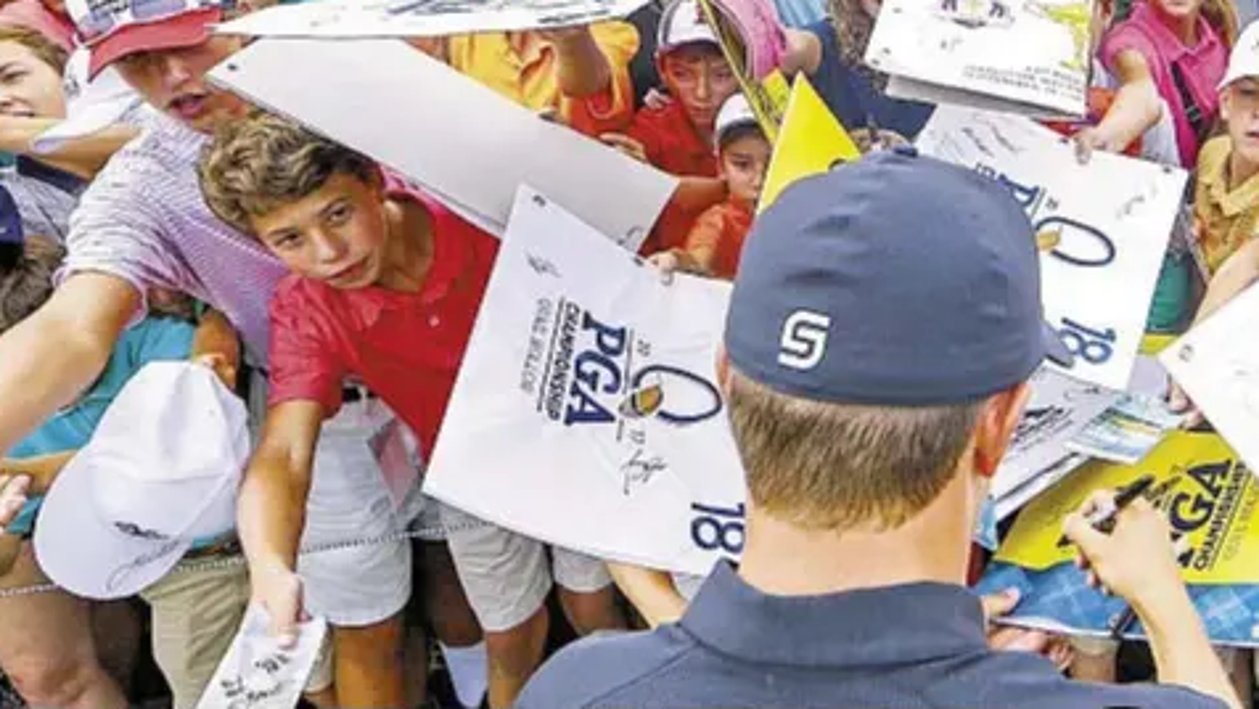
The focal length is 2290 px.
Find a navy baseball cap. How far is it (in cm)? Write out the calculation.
Location: (892, 289)
Edges: (731, 294), (1040, 284)
Size in the image = √((1040 - 731)² + (294 - 284)²) = 309 px
Real size ≈ 19.4 cm
Depth = focal length × real size / size in the image = 2290 × 19.4 / 309 = 143.8 cm
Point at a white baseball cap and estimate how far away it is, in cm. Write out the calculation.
Location: (146, 482)
Edges: (64, 585), (223, 387)
Size in the image = √((223 - 64)² + (585 - 387)²) = 254 px
Real size ≈ 21.2 cm
Depth = focal length × real size / size in the image = 2290 × 21.2 / 254 = 191.1 cm
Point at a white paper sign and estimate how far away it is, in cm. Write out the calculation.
Location: (448, 130)
Edges: (236, 56), (659, 210)
Size in the image = √((659 - 236)² + (210 - 56)²) = 450 px
Real size ≈ 36.7 cm
Depth = focal length × real size / size in the image = 2290 × 36.7 / 450 = 186.8 cm
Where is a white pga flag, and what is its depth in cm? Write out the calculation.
Location: (593, 403)
Edges: (519, 189), (662, 567)
Size in the image = √((662 - 519)² + (567 - 189)²) = 404 px
Real size ≈ 32.9 cm
Depth = focal length × real size / size in the image = 2290 × 32.9 / 404 = 186.5 cm
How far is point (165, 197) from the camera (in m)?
1.903
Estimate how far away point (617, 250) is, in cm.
188.0
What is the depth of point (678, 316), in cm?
187.8
